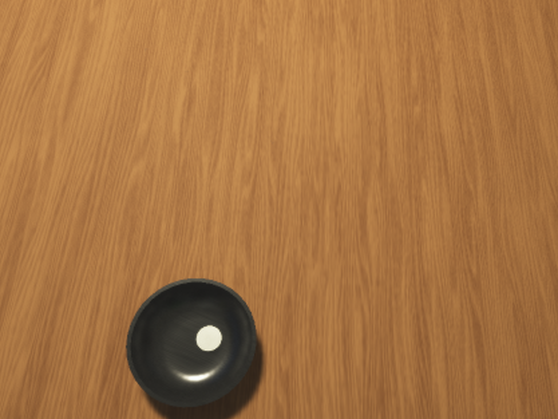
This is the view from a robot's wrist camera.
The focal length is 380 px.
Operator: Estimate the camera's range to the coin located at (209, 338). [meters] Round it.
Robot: 0.29
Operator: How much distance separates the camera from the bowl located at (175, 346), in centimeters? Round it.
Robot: 29
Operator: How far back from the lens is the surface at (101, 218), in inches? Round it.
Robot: 13
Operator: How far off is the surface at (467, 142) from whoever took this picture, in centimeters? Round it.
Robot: 39
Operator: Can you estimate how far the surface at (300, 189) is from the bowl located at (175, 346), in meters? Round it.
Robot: 0.17
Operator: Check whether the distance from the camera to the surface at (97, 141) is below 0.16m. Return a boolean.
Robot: false
